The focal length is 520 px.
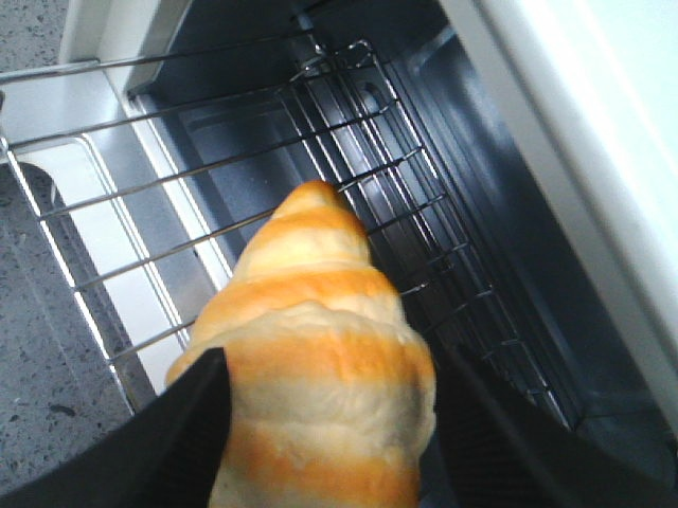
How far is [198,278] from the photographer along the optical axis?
21.1cm

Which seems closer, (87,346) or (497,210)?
(87,346)

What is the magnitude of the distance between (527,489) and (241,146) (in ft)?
0.67

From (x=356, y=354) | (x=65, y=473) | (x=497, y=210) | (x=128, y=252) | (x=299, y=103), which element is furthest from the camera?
(x=497, y=210)

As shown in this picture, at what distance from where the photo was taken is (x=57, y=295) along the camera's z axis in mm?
218

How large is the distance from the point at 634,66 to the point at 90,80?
19.9cm

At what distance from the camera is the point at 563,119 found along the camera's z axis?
0.08 metres

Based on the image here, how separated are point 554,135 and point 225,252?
160 mm

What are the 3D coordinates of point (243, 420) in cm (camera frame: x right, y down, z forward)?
(-2.4, 4.3, 12.7)

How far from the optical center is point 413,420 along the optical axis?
5.70 inches

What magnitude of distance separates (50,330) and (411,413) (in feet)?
0.51

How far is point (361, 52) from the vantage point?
268mm

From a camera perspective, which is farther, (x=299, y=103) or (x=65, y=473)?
(x=299, y=103)

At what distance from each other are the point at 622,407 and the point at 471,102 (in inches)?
7.98

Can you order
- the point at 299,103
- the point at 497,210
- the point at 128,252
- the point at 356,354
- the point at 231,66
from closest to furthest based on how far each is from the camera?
the point at 356,354 → the point at 128,252 → the point at 231,66 → the point at 299,103 → the point at 497,210

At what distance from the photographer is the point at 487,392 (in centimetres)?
9.1

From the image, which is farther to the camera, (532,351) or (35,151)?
(532,351)

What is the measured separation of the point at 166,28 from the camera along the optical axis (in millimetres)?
186

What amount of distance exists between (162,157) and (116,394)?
10.1 cm

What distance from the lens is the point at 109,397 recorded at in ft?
0.71

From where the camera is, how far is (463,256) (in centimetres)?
31.8

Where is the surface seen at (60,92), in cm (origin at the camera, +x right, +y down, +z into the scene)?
(-11.1, -5.9, 20.5)

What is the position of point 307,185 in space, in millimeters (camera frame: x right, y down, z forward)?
(-12, -20, 178)
